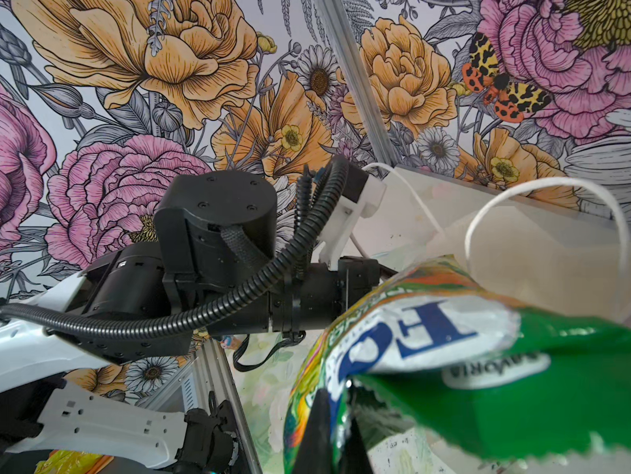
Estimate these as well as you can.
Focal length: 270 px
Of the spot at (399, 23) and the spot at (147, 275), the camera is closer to the spot at (147, 275).
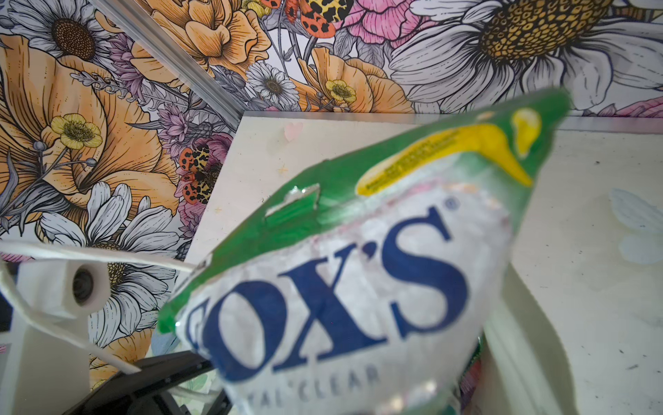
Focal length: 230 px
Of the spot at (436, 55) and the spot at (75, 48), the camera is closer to the spot at (436, 55).
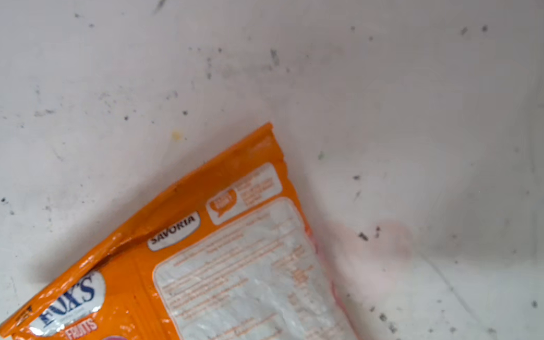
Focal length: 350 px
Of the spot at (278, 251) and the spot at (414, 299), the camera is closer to the spot at (278, 251).
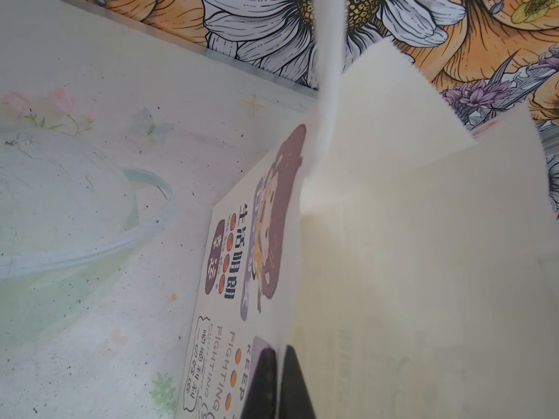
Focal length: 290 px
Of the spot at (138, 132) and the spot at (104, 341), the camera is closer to the spot at (104, 341).
